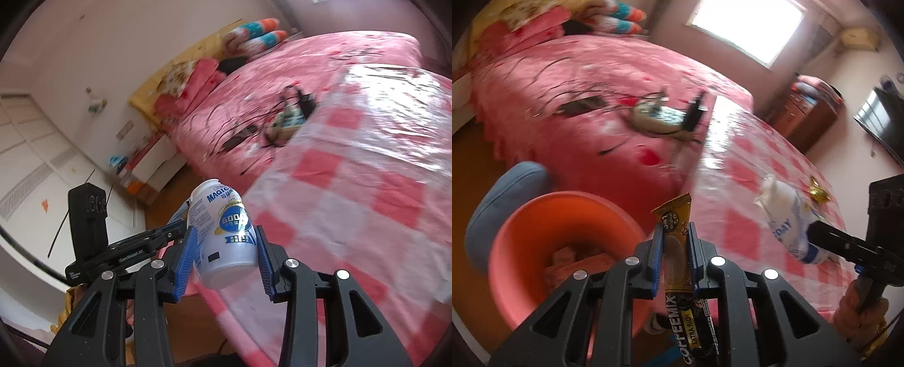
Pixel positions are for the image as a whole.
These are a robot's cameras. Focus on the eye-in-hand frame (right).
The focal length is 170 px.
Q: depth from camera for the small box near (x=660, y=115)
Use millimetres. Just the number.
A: 414
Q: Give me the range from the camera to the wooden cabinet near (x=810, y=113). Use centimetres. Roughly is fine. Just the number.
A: 118
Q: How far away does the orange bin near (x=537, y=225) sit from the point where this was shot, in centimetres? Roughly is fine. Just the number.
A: 19
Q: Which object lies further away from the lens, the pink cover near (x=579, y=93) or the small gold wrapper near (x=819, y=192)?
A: pink cover
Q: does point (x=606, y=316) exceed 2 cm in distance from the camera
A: Yes.
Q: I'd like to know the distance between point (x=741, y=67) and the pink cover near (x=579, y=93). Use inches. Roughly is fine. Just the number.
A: 101
